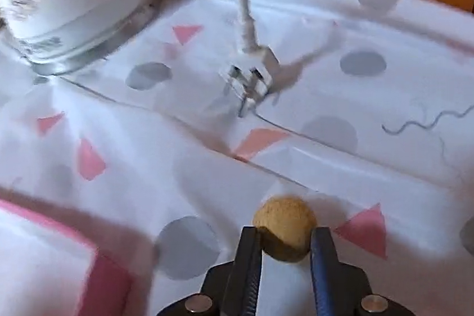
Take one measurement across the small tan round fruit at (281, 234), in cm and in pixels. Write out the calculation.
Physical size ≈ 2.5 cm
Edges: (274, 258), (293, 195)
Size in the image = √((293 - 274)² + (258 - 195)²) = 66 px
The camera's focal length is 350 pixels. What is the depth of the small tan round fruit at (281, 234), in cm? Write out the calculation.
Distance = focal length · physical size / size in the image = 350 · 2.5 / 66 = 13.3 cm
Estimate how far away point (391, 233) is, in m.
0.15
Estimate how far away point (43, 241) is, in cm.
14.5
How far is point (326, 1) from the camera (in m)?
0.24
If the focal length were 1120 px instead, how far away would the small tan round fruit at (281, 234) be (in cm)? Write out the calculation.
Distance = focal length · physical size / size in the image = 1120 · 2.5 / 66 = 42.4 cm
